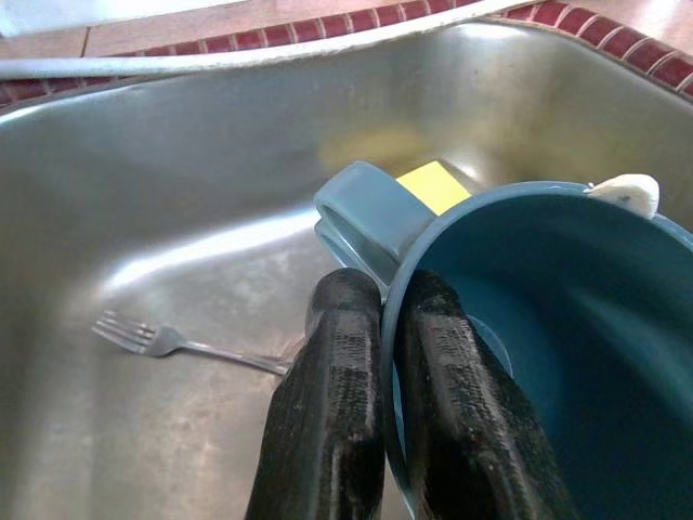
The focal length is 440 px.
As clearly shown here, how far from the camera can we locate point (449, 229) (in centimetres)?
8.7

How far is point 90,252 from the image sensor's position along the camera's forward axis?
302mm

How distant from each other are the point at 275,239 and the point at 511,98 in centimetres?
20.9

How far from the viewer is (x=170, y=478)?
0.818ft

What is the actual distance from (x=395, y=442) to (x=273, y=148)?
27.8cm

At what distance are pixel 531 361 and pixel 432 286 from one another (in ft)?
0.22

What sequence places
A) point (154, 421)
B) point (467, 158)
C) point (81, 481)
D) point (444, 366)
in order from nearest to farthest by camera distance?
point (444, 366), point (81, 481), point (154, 421), point (467, 158)

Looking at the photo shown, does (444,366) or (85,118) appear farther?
(85,118)

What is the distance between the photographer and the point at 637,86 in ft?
0.78

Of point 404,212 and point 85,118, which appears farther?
point 85,118

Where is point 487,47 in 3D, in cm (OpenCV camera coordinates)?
(9.5, -14.4, 29.8)

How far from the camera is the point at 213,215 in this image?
1.109ft

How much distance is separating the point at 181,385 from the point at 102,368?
0.180 feet

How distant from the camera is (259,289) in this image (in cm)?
33.7

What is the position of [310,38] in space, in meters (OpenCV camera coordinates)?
(-0.025, -0.138, 0.274)

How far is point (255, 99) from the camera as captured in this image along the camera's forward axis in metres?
0.28

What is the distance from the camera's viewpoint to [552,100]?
29.0 centimetres

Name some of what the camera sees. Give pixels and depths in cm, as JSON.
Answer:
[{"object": "fork", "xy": [164, 342], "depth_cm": 30.9}, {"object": "mug", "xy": [540, 326], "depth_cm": 12.0}]
